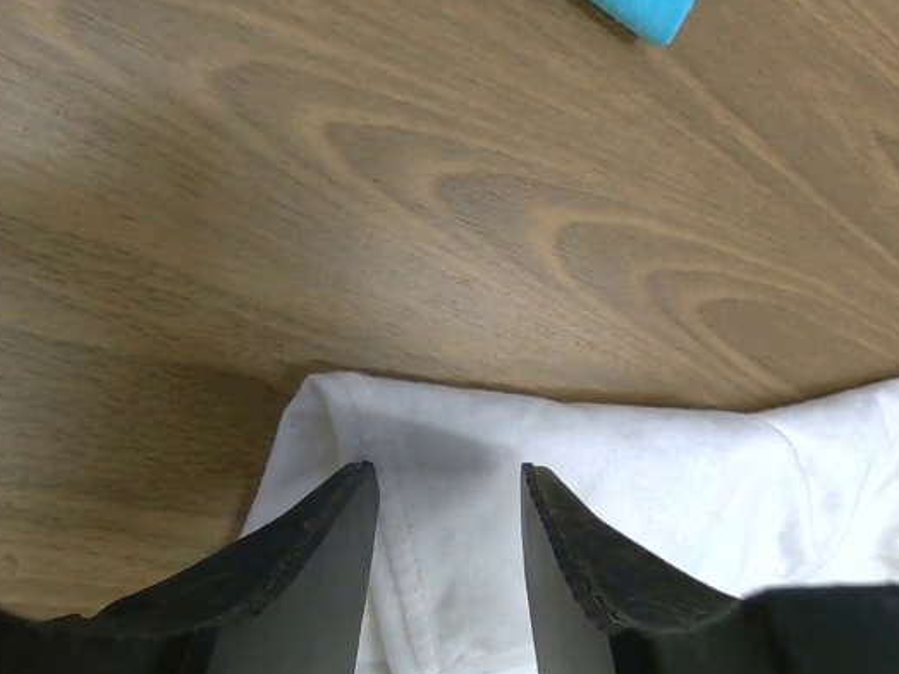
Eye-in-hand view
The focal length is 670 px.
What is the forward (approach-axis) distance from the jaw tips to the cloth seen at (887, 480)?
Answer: Roughly 5.3 centimetres
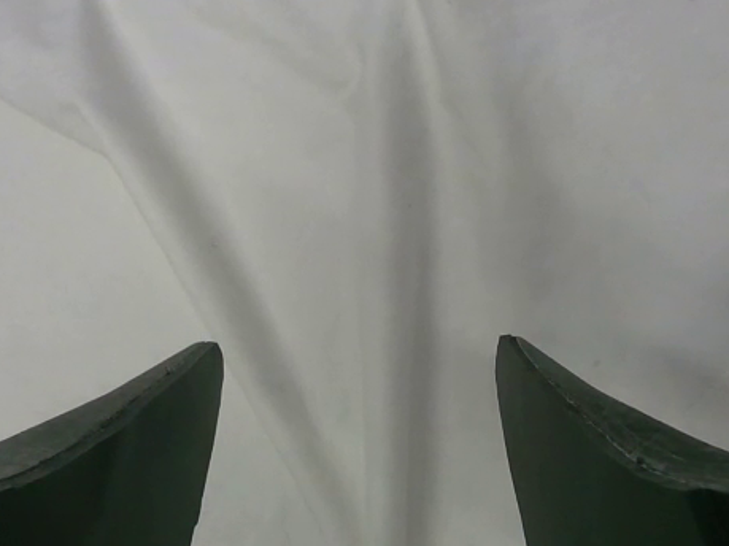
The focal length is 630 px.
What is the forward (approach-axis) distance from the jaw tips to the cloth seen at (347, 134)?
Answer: Roughly 12.3 centimetres
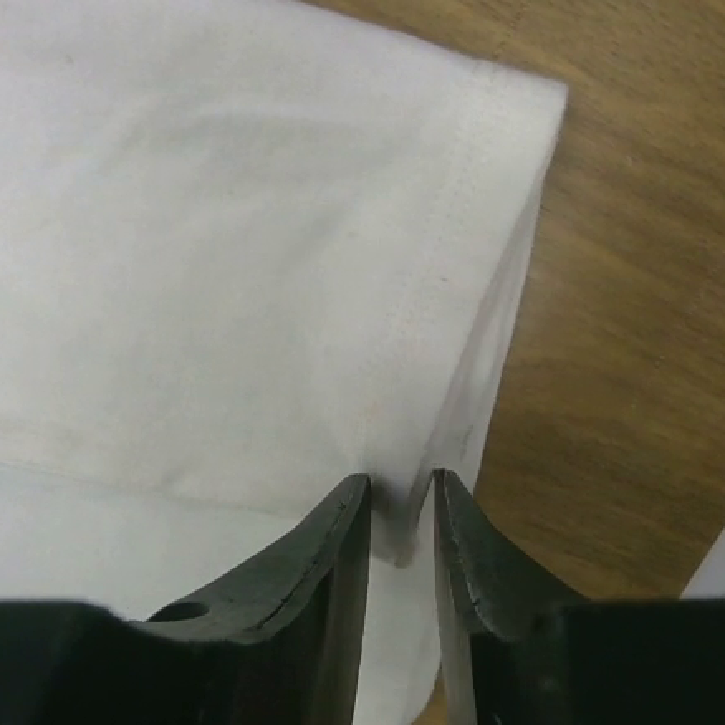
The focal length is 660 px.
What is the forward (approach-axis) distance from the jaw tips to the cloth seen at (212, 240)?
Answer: Roughly 3.1 centimetres
